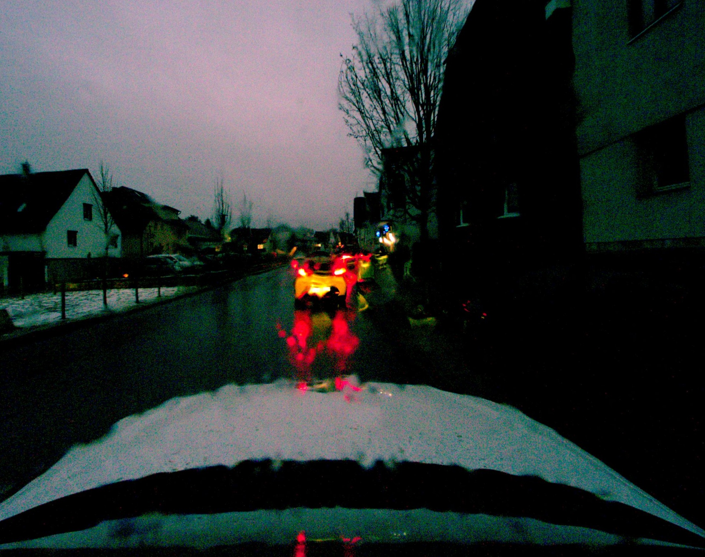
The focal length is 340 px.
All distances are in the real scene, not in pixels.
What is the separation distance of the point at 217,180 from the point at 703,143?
2233 centimetres

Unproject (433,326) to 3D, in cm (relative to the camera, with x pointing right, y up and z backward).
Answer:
(154, -91, -707)

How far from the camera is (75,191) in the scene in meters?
25.9

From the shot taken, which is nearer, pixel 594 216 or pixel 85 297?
pixel 594 216

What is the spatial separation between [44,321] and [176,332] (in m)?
3.54

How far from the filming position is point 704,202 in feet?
18.5

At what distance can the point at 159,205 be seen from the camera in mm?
47413

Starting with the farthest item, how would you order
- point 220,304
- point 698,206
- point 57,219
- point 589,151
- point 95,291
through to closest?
point 57,219 > point 95,291 > point 220,304 > point 589,151 > point 698,206

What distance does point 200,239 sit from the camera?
6978 centimetres

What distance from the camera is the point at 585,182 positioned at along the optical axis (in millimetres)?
8045

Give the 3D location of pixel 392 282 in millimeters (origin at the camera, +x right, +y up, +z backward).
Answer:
(1701, -154, -16030)

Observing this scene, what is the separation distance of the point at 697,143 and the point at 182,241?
57.7 metres

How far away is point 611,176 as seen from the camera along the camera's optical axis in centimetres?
733

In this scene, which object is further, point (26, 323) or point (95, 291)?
point (95, 291)

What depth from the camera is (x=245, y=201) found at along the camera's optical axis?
93.6ft

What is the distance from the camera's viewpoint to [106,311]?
29.2 feet

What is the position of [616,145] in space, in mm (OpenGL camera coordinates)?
(5074, 2589, -7112)

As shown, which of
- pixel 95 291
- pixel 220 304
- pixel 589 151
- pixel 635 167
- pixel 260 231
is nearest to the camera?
pixel 635 167

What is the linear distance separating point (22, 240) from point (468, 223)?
3069 centimetres

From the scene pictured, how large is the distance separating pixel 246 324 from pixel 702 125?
27.6 feet

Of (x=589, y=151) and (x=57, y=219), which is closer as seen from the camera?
(x=589, y=151)

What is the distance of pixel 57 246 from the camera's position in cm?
2426

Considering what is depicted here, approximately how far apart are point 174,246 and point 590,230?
5053 centimetres
